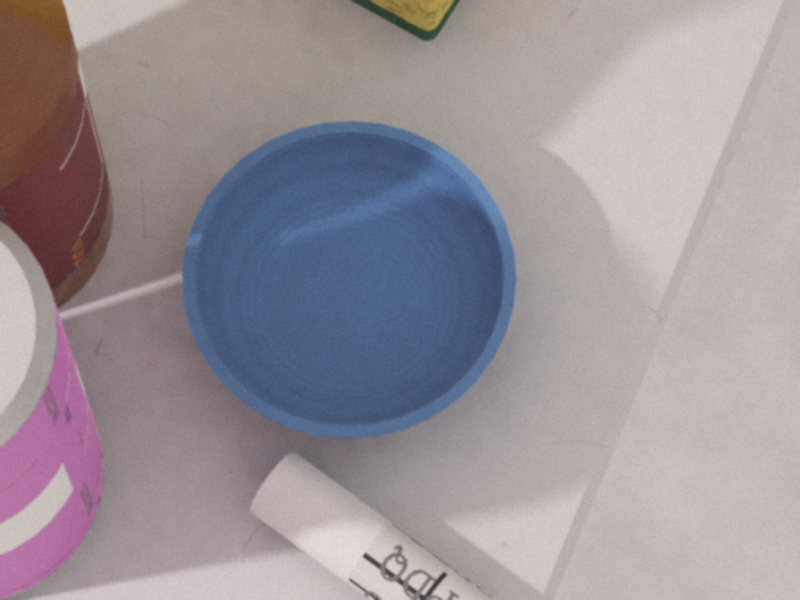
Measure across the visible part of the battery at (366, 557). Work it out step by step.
True size: about 1.8 cm
Edges: (348, 582), (391, 523)
Apparent size = sqrt((391 - 348)^2 + (582 - 523)^2) = 73 px
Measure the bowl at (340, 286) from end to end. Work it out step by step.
True size: about 8.2 cm
Edges: (234, 393), (463, 164)
Apparent size = sqrt((463 - 234)^2 + (393 - 164)^2) = 324 px
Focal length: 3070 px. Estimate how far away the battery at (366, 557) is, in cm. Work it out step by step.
Depth = focal length * true size / apparent size = 3070 * 1.8 / 73 = 75.7 cm
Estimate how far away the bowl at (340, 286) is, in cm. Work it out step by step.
Depth = focal length * true size / apparent size = 3070 * 8.2 / 324 = 77.7 cm
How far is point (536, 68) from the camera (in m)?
0.805
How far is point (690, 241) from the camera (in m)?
0.792
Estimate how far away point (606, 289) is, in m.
0.786
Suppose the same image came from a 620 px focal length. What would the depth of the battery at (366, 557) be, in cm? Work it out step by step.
Depth = focal length * true size / apparent size = 620 * 1.8 / 73 = 15.3 cm
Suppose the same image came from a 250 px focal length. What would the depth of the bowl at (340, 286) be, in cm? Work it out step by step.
Depth = focal length * true size / apparent size = 250 * 8.2 / 324 = 6.3 cm
